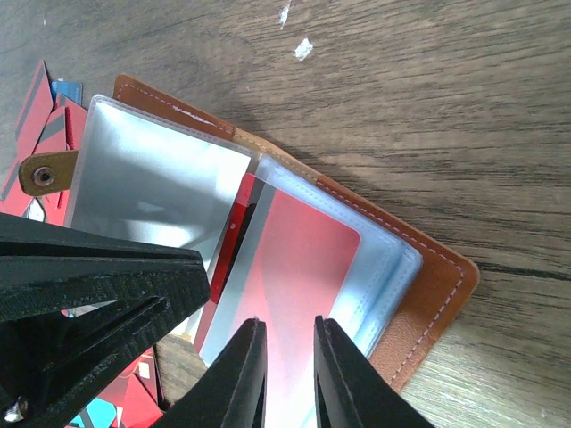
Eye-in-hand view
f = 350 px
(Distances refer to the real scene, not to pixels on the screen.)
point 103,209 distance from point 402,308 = 11 cm
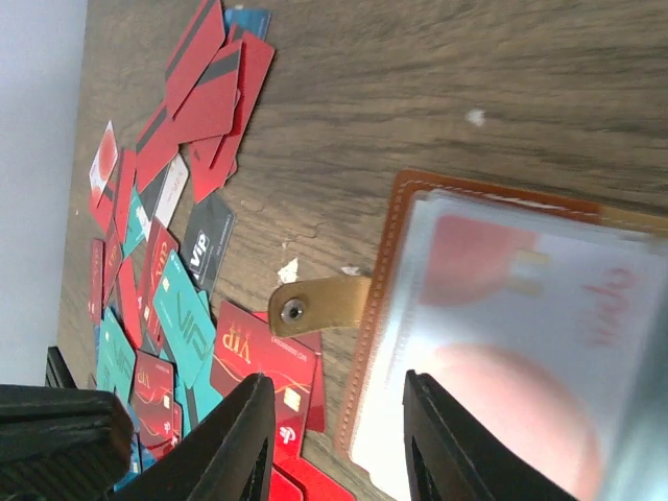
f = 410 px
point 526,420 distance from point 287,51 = 19 cm
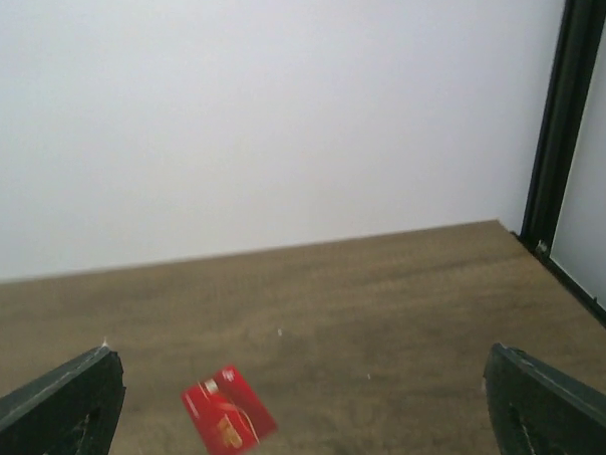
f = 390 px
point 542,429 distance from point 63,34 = 51 cm
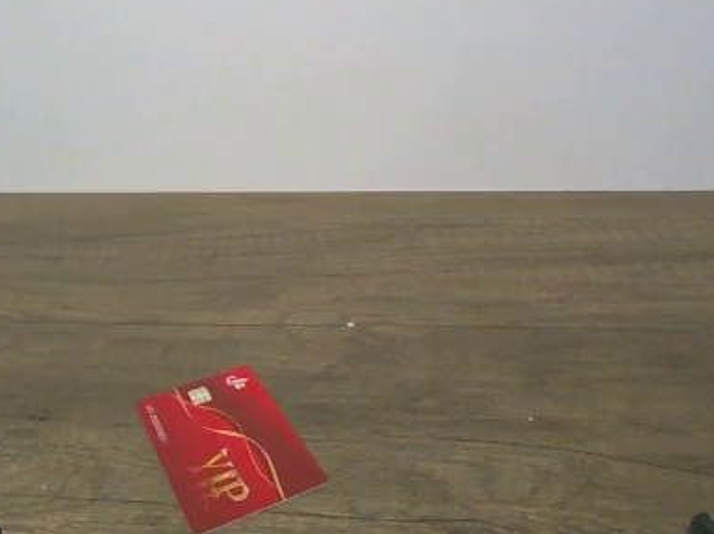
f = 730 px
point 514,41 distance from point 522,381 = 23 cm
